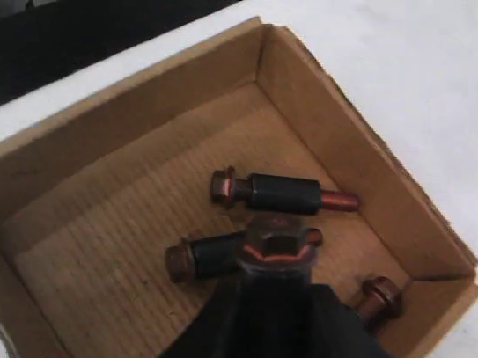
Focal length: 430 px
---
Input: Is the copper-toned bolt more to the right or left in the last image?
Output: right
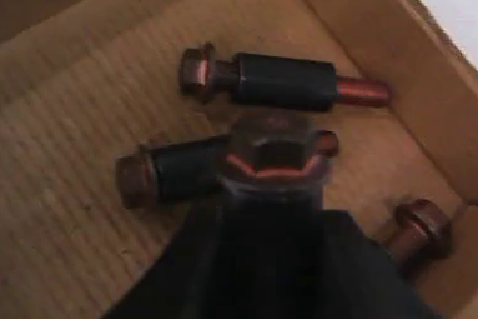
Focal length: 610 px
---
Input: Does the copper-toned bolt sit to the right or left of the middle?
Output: right
